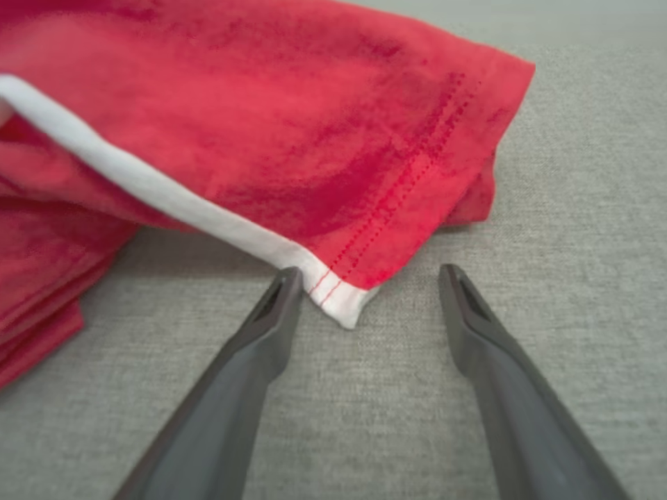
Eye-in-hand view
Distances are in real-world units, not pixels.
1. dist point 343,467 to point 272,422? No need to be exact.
21 millimetres
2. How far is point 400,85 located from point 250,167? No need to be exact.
48 millimetres
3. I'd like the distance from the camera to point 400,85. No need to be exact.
96 millimetres
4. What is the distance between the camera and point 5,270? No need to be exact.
92 millimetres
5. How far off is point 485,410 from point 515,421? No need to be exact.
11 millimetres
